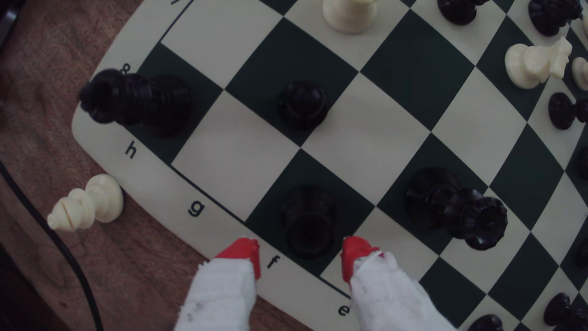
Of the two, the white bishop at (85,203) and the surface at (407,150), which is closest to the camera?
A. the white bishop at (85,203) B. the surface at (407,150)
A.
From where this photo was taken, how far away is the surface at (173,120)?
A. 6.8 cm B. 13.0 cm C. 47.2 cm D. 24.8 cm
B.
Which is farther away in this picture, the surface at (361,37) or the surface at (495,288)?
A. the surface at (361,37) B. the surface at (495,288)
B.
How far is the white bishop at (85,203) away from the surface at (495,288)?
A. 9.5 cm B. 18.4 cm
B.
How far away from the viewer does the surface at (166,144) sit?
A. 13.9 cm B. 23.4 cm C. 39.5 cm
A.
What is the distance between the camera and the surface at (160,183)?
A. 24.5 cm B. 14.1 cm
B.
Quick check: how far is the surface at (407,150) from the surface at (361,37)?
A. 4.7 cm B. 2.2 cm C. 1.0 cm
A.
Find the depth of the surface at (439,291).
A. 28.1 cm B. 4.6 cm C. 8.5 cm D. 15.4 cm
D.
